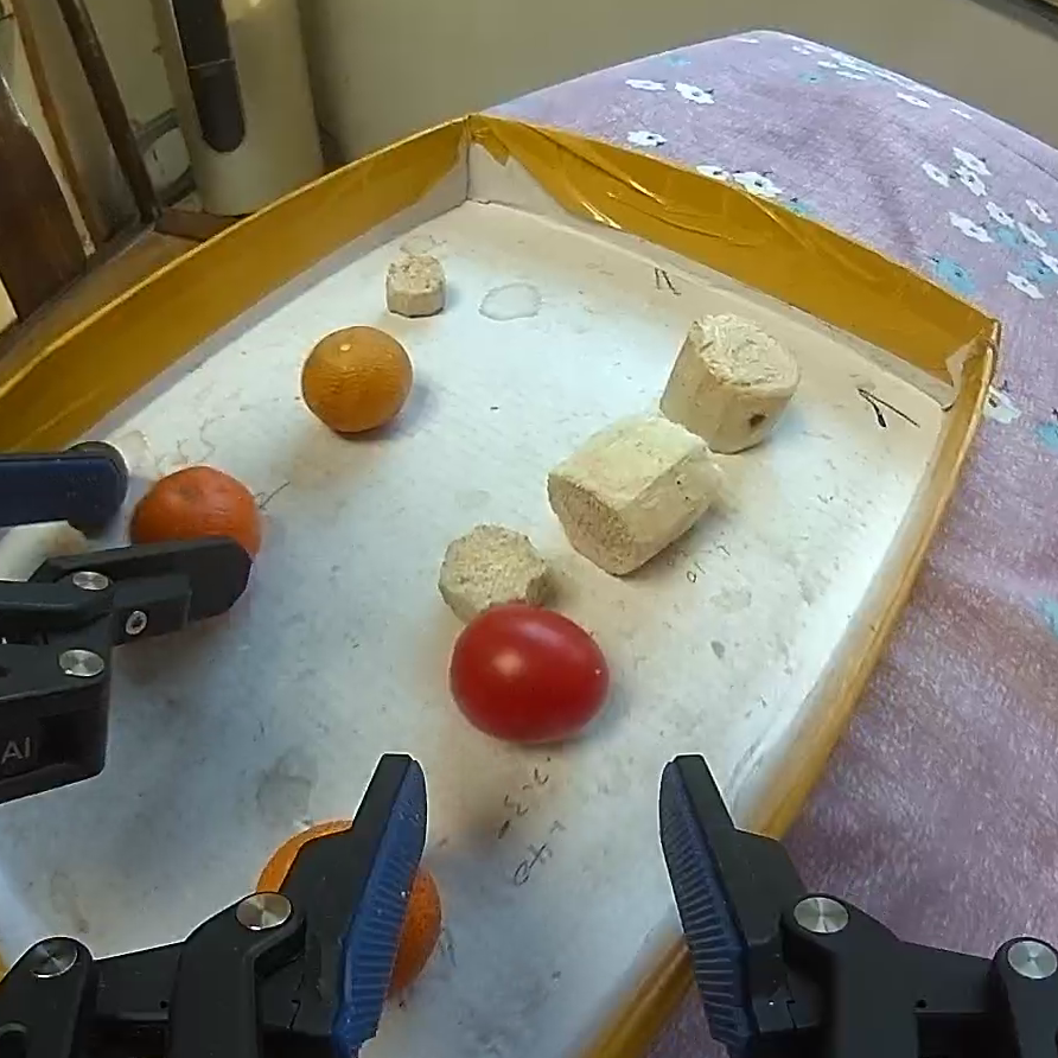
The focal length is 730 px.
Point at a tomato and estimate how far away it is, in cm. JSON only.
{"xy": [526, 670], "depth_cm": 14.4}
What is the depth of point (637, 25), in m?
1.082
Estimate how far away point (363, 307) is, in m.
0.248
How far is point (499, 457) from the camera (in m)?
0.208
